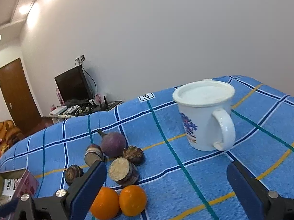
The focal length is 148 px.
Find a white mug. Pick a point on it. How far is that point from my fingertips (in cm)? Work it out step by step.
Where the fingertips would meet: at (167, 160), depth ≈ 12.9 cm
White mug: at (202, 120), depth ≈ 20.8 cm
Forward = object depth - fingertip depth = 20.8 - 12.9 = 7.9 cm
Right of the fingertips ≈ 5.1 cm
Down from the fingertips ≈ -3.6 cm
Distance = √(forward² + right² + down²) = √(7.9² + 5.1² + (-3.6)²) = 10.1 cm
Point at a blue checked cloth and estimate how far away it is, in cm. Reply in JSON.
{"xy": [272, 137], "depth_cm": 19.9}
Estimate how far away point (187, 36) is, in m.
1.01
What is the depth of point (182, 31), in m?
1.00
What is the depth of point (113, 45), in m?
1.28
